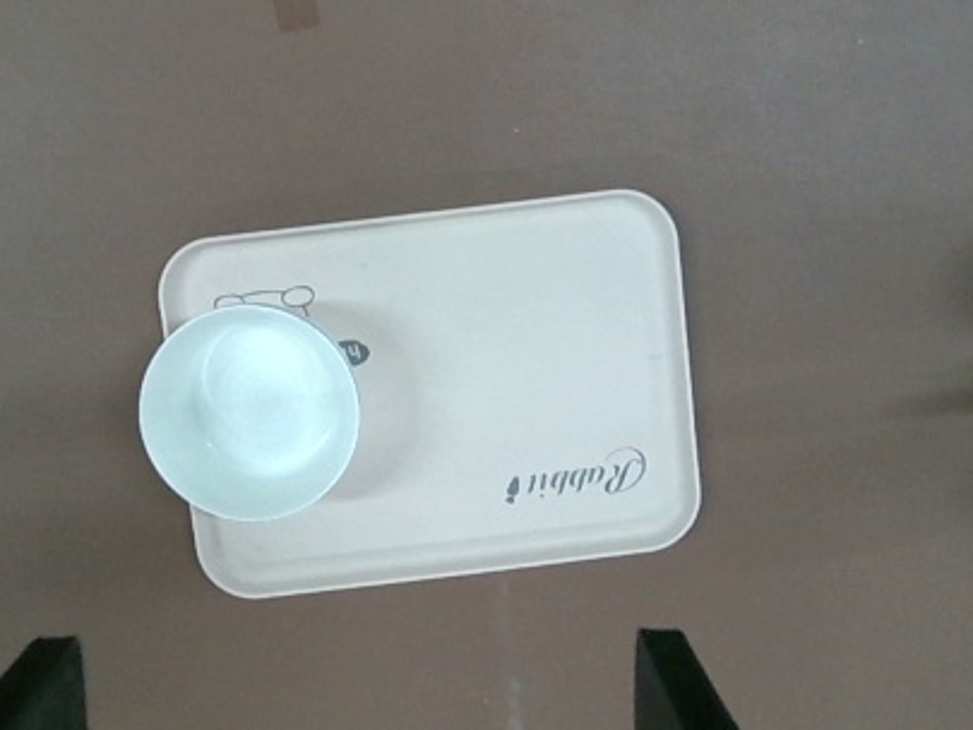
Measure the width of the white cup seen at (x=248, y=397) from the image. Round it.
Looks like 12 centimeters.
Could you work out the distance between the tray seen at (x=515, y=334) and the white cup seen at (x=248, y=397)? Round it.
16 centimeters or so.
